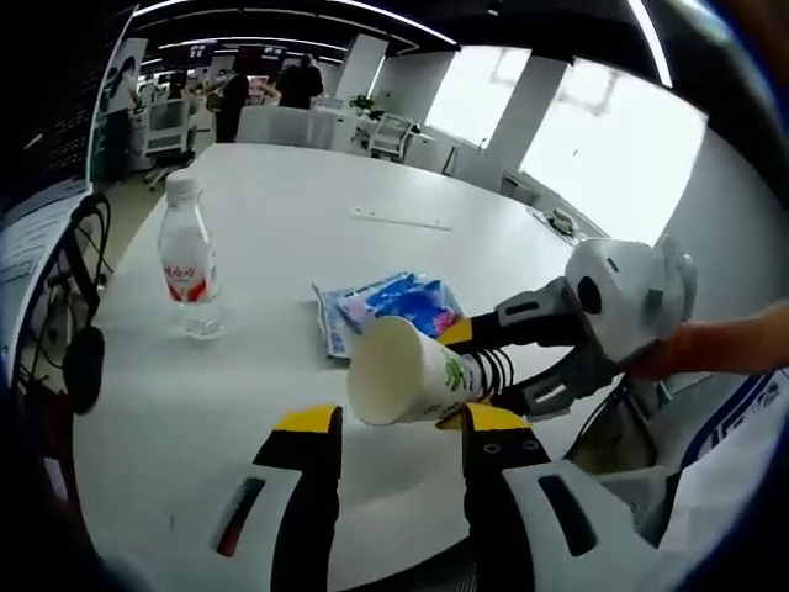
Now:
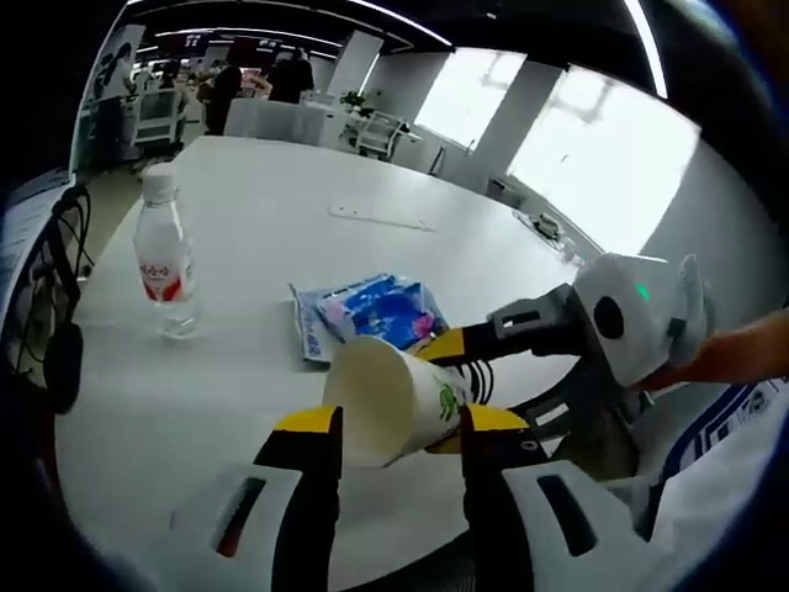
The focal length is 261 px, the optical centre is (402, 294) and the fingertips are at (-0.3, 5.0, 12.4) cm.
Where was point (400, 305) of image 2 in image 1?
[420, 302]
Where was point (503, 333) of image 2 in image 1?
[506, 321]
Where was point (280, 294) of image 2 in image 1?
[304, 294]
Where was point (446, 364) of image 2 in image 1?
[462, 352]
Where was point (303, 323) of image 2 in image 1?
[327, 321]
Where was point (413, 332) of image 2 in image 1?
[434, 328]
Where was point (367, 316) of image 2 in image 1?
[390, 313]
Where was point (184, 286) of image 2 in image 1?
[209, 287]
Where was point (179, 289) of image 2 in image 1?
[204, 290]
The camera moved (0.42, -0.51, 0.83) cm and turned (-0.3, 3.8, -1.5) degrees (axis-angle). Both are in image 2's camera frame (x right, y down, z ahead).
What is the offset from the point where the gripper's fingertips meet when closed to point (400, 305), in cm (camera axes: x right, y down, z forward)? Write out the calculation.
Match in image 1: (420, 302)
Lens distortion: small
Corrected for the turn = (420, 302) rotated by (0.3, -3.8, 1.5) degrees = (402, 301)
Disparity in y = 301 - 305 = -4 px, too small to triangulate
Depth by eye: about 34.9 cm
Right of the camera = (x - centre x) * depth / focal length = (400 - 402) * 34.9 / 261 = -0.3 cm
Down from the camera = (y - centre y) * depth / focal length = (305 - 294) * 34.9 / 261 = 1.5 cm
Offset = (right, down, depth) - fingertips = (-0.3, 1.5, 34.9) - (-0.3, 5.0, 12.4) = (0.0, -3.5, 22.5) cm
Between the fingers? no
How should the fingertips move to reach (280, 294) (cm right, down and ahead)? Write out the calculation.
Match in image 1: (304, 294)
Lens distortion: small
Corrected for the turn = (304, 294) rotated by (0.3, -3.8, 1.5) degrees = (284, 290)
Disparity in x = 284 - 280 = 4 px, too small to triangulate
Depth by eye: about 31.2 cm
Right of the camera: about -15.8 cm
Down from the camera: about 0.0 cm
Offset = (right, down, depth) - fingertips = (-15.8, 0.0, 31.2) - (-0.3, 5.0, 12.4) = (-15.5, -5.0, 18.8) cm
Between the fingers? no
